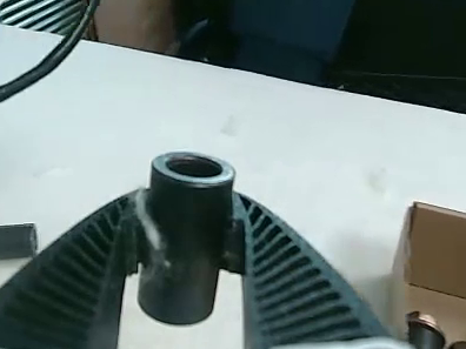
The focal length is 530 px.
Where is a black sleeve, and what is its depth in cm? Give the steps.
Location: (190, 283)
Edge pixels: (182, 325), (185, 152)
Size in the image = √((185 - 182)² + (325 - 152)²) = 173 px
Physical size ≈ 4.2 cm
Distance = focal length · physical size / size in the image = 530 · 4.2 / 173 = 12.9 cm
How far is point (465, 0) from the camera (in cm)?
60.1
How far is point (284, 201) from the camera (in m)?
0.35
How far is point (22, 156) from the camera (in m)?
0.38
